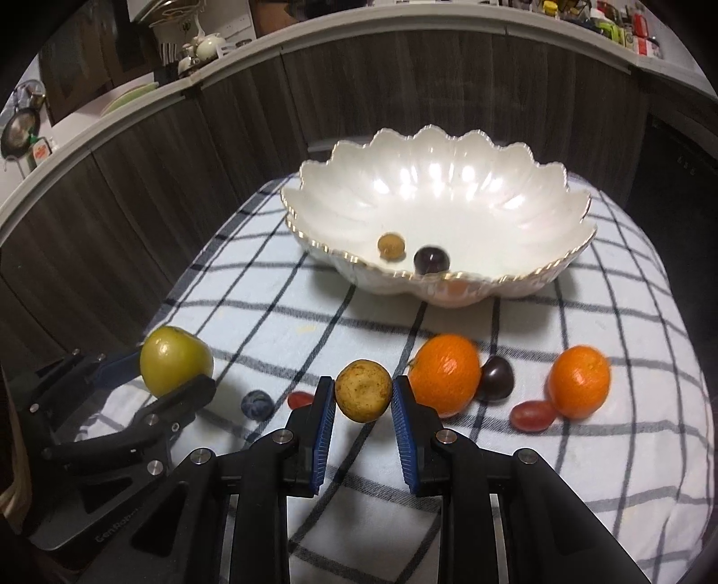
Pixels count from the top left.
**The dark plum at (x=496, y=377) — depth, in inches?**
5.5

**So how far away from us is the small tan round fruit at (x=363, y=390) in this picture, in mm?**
107

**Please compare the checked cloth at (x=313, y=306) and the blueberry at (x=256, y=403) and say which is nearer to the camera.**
blueberry

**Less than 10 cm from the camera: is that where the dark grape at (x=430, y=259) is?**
no

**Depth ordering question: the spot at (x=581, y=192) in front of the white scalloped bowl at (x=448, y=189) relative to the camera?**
yes

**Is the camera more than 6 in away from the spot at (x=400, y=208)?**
yes

